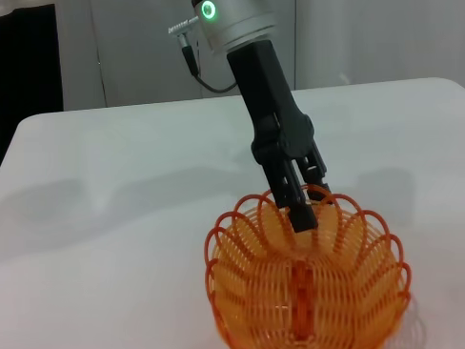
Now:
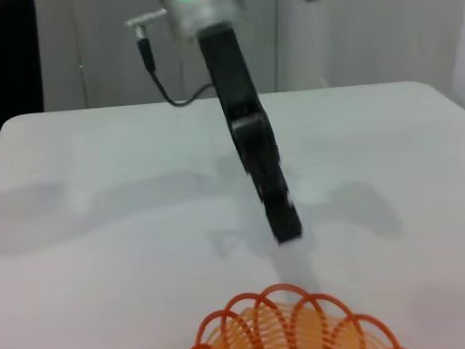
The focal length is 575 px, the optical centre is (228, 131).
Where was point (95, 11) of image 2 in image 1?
[114, 9]
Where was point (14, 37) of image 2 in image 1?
[33, 35]
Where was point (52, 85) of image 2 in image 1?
[71, 82]
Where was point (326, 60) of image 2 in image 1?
[346, 56]
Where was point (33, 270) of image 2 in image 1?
[49, 272]
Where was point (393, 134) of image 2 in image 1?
[417, 133]
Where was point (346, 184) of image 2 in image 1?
[369, 184]
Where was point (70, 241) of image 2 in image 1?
[87, 243]
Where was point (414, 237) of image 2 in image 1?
[441, 241]
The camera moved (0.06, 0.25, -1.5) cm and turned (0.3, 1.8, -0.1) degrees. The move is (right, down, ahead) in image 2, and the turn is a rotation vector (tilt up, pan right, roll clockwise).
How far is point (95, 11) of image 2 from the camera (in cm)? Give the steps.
Same point in image 1: (114, 9)
Lens distortion: small
With the camera's turn undone = (114, 9) rotated by (-0.3, -1.8, 0.1) degrees = (95, 11)
Parallax in x = 95 − 95 = 0 px, too small to triangulate
Depth ≈ 215.1 cm
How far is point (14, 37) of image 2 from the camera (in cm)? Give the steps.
Same point in image 1: (33, 35)
Lens distortion: small
With the camera's turn undone = (33, 35) rotated by (-0.3, -1.8, 0.1) degrees = (13, 37)
Parallax in x = 13 − 14 = -1 px, too small to triangulate
Depth ≈ 144.7 cm
